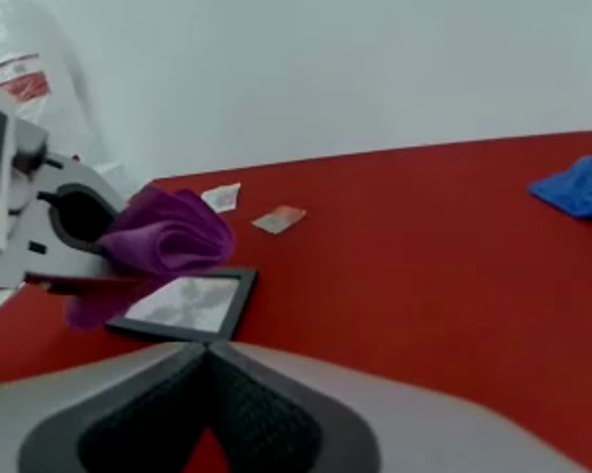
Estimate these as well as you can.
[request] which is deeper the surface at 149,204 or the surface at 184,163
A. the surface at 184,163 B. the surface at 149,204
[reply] A
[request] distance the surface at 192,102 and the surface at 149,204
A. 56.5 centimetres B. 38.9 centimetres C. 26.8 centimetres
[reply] A
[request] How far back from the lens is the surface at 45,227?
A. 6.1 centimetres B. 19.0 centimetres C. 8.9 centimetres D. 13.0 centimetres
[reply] D
